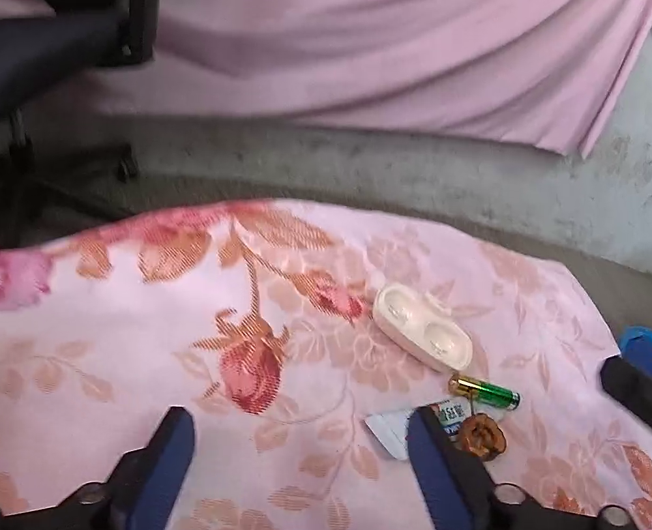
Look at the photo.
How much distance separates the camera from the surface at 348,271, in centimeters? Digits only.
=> 21.1
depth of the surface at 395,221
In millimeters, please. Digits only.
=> 263
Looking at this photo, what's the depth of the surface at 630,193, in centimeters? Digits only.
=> 130.1
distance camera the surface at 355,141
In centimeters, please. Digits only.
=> 105.9
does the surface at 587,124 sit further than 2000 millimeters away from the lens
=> no
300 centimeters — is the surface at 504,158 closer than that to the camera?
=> yes
